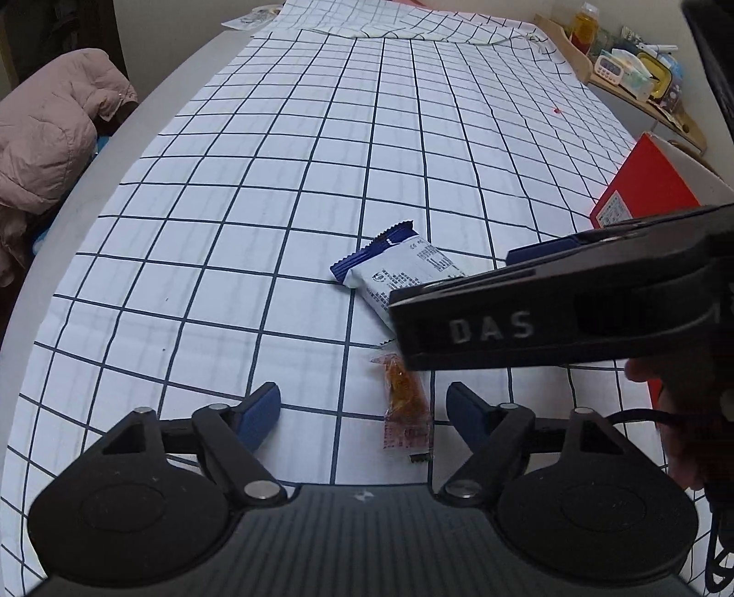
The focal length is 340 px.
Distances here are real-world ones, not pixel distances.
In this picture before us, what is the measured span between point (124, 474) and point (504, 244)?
253mm

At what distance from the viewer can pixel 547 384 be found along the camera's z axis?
0.605 ft

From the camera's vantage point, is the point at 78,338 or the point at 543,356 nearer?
the point at 543,356

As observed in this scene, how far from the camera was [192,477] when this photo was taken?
58 millimetres

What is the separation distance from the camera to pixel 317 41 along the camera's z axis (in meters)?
0.433

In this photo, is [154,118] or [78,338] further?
[154,118]

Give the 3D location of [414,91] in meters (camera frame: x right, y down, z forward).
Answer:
(0.061, -0.259, 0.354)

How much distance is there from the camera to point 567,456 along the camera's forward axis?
6.4 centimetres

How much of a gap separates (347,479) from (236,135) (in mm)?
290

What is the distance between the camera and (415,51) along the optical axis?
17.68 inches

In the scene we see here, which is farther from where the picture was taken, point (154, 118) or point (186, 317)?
point (154, 118)

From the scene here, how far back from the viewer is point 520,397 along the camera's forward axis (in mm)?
178

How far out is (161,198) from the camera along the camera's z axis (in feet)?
0.741

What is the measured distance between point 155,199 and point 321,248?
14.5 centimetres

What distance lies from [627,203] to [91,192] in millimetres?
470

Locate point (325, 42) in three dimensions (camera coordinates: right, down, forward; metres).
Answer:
(-0.063, -0.427, 0.433)

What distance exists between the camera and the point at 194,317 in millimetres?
181

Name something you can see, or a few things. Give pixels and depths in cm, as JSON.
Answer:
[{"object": "long white table", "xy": [138, 138], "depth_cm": 26.8}, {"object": "orange snack", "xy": [406, 409], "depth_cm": 16.5}]
